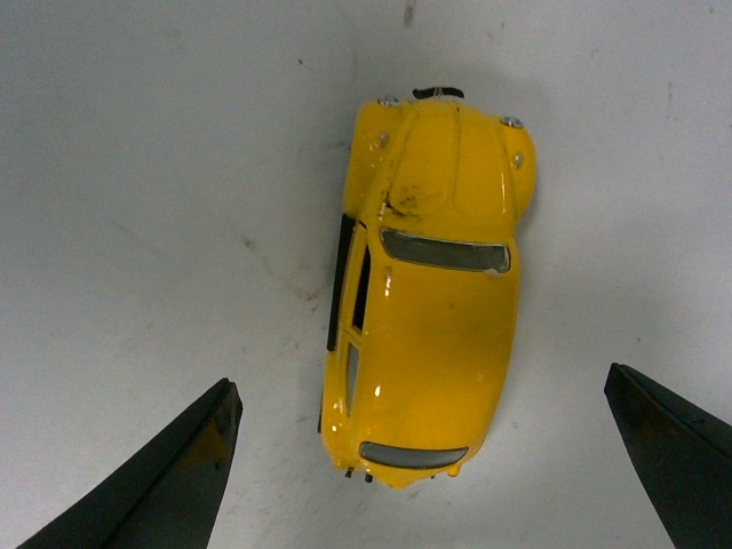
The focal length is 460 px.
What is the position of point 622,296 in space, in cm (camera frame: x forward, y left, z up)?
(15.6, -8.8, -0.6)

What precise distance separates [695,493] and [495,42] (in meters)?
0.12

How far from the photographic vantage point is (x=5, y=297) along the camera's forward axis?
0.12 metres

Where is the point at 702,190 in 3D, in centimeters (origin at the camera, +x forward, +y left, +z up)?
(15.3, -11.4, 3.0)

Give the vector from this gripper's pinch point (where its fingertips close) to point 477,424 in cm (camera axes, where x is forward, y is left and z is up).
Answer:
(0.5, -1.8, -1.1)

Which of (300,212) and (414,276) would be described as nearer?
(414,276)

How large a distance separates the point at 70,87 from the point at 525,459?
174mm

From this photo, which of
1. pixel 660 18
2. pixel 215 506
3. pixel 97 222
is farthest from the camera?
pixel 660 18

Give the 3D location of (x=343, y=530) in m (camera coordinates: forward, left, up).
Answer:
(0.147, 0.007, -0.081)

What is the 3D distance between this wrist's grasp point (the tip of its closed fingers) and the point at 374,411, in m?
0.009

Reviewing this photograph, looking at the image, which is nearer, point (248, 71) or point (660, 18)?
point (248, 71)

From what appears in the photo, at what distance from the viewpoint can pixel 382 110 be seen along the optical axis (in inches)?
4.10

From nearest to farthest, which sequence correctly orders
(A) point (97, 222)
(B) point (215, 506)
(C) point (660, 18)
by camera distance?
1. (B) point (215, 506)
2. (A) point (97, 222)
3. (C) point (660, 18)

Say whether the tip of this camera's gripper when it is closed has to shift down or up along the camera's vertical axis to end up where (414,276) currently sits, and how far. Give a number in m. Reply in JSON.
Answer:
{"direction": "up", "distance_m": 0.023}

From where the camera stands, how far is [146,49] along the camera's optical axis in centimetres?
11.3

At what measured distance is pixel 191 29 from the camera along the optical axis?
113mm

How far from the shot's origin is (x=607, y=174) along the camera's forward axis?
14.6 centimetres

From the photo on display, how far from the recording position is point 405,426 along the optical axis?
0.336ft

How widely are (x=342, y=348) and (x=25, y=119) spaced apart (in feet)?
0.32

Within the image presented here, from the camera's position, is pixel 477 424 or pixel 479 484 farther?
pixel 479 484

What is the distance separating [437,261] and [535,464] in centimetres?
10.0

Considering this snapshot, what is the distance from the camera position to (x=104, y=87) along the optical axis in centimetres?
11.3

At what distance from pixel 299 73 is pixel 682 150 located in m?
0.13

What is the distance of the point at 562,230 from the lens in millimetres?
146

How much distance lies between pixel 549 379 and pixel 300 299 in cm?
8.9

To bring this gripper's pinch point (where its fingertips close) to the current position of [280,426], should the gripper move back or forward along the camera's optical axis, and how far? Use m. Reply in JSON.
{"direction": "forward", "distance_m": 0.036}

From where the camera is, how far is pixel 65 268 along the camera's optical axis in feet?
0.39
